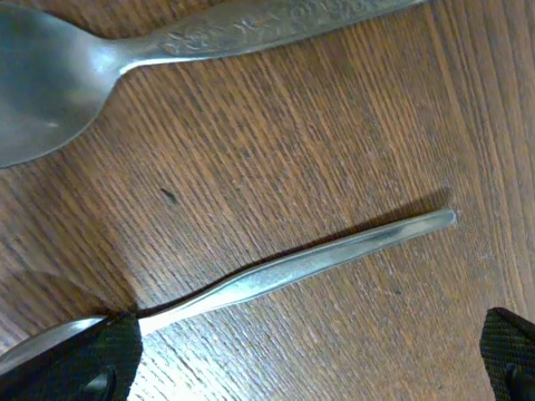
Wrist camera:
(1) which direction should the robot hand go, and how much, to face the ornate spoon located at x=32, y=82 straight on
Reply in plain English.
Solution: 2.1 in left and 2.5 in up in the end effector's frame.
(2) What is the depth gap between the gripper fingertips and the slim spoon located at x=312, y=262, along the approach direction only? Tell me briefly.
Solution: Something like 0.8 in.
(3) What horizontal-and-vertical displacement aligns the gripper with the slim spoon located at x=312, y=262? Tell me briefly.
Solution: Approximately 0.0 in right and 0.3 in up.
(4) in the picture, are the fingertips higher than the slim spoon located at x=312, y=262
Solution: No.
